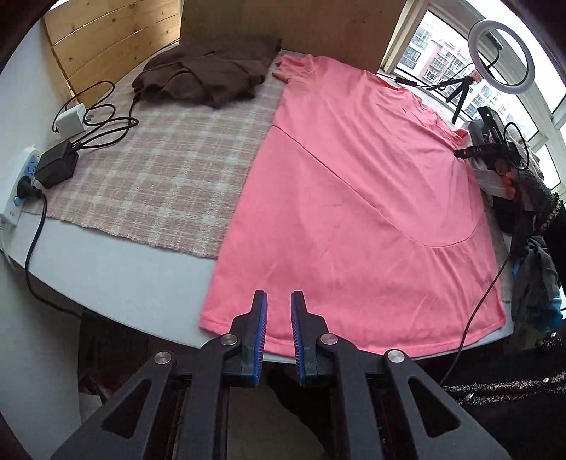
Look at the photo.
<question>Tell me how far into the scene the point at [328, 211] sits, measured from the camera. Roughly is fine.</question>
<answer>22 centimetres.</answer>
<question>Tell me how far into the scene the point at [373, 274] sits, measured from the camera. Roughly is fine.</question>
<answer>19 centimetres.</answer>
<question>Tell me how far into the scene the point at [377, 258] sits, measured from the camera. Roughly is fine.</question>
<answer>20 centimetres.</answer>
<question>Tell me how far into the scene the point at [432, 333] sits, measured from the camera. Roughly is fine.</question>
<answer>18 centimetres.</answer>
